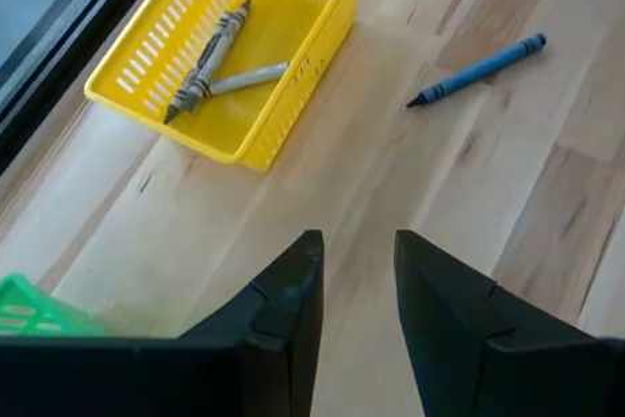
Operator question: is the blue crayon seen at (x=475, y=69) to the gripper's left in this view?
No.
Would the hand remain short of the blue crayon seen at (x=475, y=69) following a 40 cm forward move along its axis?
No.
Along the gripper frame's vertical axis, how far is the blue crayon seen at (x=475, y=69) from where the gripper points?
Up by 2.6 cm.
